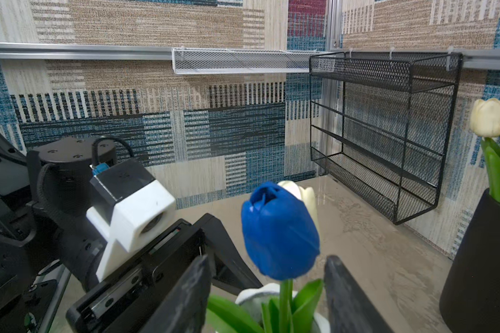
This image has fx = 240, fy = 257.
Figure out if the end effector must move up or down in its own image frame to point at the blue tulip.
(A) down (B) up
(B)
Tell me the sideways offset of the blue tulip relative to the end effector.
right: 0.006 m
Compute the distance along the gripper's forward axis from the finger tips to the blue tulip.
0.009 m
